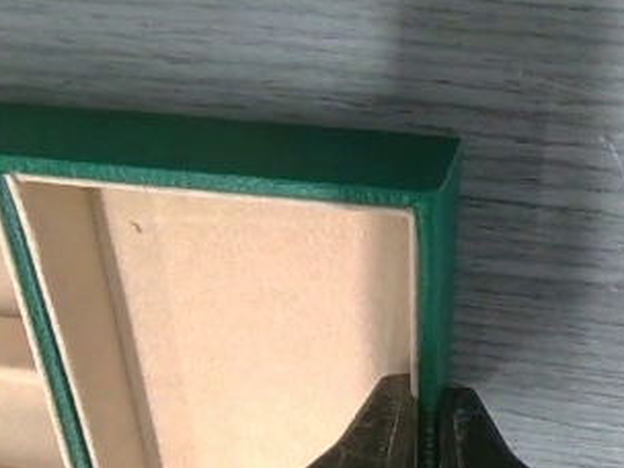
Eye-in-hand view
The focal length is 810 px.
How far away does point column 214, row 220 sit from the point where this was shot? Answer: Maybe 0.143m.
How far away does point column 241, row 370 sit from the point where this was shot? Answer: Maybe 0.155m.
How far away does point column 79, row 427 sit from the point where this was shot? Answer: Maybe 0.154m.
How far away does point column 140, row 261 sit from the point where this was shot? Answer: Maybe 0.151m.
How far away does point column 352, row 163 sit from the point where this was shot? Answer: Maybe 0.123m.
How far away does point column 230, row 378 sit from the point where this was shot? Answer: Maybe 0.156m.
